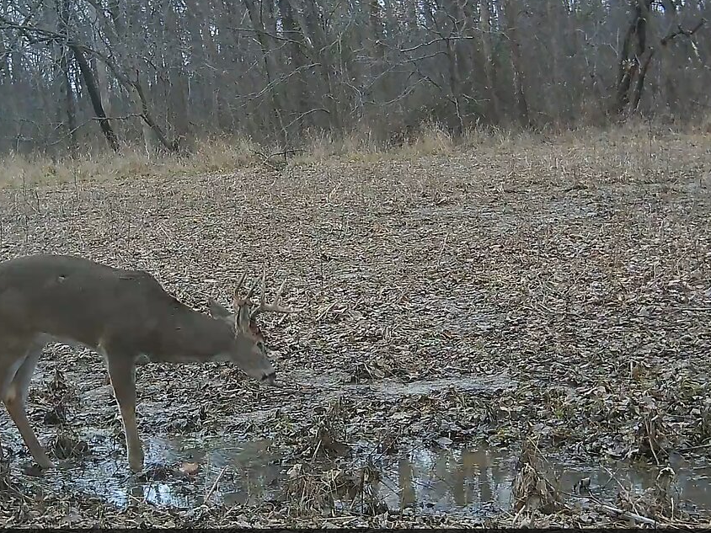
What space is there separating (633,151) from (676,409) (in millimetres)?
8694

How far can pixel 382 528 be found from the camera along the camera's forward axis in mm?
4141

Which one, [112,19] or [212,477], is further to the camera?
[112,19]

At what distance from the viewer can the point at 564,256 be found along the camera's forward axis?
864 centimetres

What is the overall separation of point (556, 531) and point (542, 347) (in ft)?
8.56

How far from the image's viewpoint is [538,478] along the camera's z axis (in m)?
4.46

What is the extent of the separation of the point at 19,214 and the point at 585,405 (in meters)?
9.01

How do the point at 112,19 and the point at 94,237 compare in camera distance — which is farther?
the point at 112,19

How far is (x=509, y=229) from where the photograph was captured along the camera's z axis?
983 cm

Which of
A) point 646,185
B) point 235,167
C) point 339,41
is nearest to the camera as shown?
point 646,185

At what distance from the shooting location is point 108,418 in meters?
5.86

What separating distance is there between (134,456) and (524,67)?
51.2ft

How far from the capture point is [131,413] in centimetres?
501

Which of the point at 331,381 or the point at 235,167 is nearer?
the point at 331,381

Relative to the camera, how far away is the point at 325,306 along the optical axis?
25.5 ft

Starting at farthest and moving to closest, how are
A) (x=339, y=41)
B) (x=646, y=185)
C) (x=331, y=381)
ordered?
1. (x=339, y=41)
2. (x=646, y=185)
3. (x=331, y=381)

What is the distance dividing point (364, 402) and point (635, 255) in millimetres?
3512

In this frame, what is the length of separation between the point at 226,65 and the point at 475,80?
5.11 metres

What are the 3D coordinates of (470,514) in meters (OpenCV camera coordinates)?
(0.48, 1.04, 4.34)

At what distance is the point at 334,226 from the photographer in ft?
34.6

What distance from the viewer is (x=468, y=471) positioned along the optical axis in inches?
190

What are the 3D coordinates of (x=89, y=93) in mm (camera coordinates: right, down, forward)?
(-5657, -3694, 21861)

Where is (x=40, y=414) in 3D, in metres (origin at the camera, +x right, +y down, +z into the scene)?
(-1.82, 0.86, 5.92)
